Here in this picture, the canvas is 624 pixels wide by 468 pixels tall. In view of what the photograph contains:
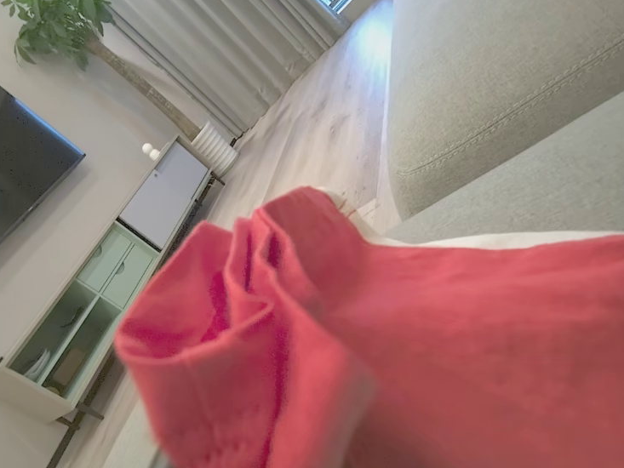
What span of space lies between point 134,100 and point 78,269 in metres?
1.823

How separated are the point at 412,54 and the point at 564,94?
30.0cm

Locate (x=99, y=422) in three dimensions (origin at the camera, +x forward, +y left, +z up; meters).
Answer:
(1.736, 0.973, -0.866)

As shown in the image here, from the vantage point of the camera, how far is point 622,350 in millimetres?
139

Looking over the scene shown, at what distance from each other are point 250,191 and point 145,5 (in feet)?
7.162

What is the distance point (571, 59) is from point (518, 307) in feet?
1.128

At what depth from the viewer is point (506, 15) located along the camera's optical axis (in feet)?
1.644

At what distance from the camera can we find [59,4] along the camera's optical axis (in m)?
2.638

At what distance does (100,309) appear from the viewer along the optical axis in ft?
6.513

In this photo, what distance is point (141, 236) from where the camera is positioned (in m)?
2.321

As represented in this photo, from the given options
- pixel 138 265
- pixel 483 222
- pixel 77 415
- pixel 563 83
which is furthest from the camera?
pixel 138 265

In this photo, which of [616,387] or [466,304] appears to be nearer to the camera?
[616,387]

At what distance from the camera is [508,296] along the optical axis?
16.3 centimetres

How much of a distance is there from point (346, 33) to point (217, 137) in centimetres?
122.9

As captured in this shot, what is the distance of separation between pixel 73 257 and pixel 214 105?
212.5 cm

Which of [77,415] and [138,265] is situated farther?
[138,265]

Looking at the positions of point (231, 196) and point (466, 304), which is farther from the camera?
point (231, 196)

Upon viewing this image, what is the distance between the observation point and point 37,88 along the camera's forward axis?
2.639m

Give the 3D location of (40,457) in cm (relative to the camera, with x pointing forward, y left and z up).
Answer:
(167.7, 124.7, -103.1)

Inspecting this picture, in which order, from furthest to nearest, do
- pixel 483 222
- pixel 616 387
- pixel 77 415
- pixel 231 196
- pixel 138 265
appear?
pixel 231 196
pixel 138 265
pixel 77 415
pixel 483 222
pixel 616 387

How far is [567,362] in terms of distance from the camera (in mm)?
139

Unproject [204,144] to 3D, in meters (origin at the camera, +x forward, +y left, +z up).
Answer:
(3.250, 0.832, 0.697)

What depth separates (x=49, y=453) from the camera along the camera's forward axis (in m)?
1.711
